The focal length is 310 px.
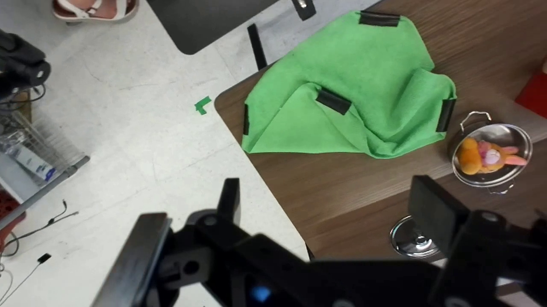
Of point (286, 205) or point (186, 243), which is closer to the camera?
point (186, 243)

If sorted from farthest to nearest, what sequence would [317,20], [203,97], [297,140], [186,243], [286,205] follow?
[203,97], [317,20], [286,205], [297,140], [186,243]

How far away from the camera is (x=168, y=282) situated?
0.10 m

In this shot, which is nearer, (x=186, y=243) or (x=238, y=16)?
(x=186, y=243)

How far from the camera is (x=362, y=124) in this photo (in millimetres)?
458

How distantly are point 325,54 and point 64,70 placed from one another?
1.23 m

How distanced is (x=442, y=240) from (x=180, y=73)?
1.21m

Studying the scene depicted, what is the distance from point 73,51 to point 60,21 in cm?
10.8

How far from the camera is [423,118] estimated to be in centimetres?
44.9

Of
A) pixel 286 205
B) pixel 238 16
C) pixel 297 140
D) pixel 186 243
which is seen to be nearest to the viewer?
pixel 186 243

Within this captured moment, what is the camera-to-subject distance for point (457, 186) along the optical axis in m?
0.52

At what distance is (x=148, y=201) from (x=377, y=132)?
1333mm

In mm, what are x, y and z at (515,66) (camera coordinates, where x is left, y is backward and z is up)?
(-321, -416, 116)

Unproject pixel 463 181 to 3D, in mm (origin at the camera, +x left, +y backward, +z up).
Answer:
(-296, -488, -44)

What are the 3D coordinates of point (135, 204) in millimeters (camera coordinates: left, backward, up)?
(679, -1543, -252)

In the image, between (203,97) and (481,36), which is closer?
(481,36)

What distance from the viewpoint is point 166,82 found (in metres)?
1.23

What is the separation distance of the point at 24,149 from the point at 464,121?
1.51 meters

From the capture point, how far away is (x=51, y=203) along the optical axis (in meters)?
1.58

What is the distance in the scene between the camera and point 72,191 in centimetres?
153.4

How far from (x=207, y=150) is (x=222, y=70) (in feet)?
1.19

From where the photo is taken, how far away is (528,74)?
419 millimetres

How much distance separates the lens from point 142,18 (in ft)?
3.67
